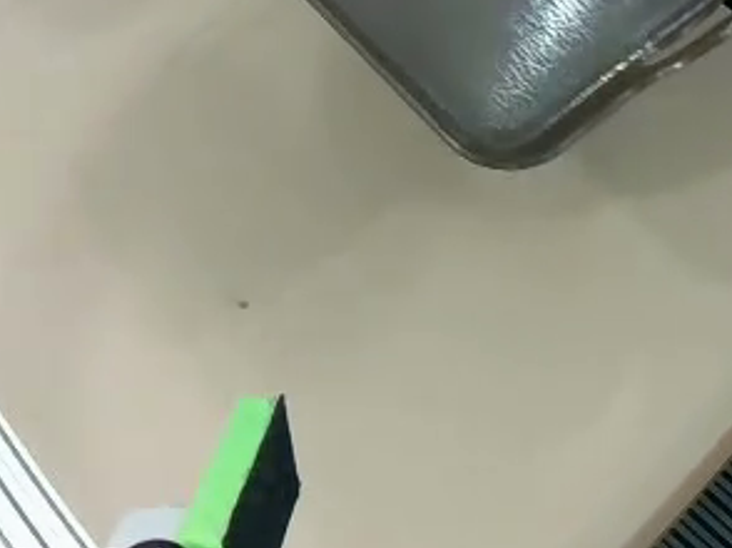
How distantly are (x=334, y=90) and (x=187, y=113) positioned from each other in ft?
0.367

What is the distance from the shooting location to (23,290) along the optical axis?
0.625 m

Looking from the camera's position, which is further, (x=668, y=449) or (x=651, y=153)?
(x=651, y=153)

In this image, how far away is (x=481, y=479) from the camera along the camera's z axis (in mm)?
544

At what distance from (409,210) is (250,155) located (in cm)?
12.3

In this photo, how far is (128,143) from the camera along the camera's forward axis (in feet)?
2.128

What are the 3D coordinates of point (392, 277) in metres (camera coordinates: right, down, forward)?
(0.017, 0.003, 0.590)

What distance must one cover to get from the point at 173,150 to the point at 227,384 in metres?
0.177

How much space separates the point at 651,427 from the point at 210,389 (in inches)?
11.23

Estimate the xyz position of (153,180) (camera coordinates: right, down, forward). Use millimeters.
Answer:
(-156, -65, 636)

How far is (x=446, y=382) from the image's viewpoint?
1.856ft

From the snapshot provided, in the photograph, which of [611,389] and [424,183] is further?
[424,183]

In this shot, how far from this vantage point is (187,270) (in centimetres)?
61.2

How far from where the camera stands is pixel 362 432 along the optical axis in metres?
0.563

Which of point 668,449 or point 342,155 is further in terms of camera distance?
point 342,155

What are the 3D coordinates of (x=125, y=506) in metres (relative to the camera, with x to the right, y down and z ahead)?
(-0.162, 0.155, 0.569)

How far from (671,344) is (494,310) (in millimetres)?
117

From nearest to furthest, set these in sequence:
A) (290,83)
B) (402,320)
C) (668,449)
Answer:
(668,449) < (402,320) < (290,83)

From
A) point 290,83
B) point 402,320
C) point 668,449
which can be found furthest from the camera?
point 290,83

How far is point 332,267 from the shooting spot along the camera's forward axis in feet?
1.964

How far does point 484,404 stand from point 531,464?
1.90 inches

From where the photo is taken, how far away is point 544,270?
1.894ft

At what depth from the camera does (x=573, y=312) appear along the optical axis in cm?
56.7
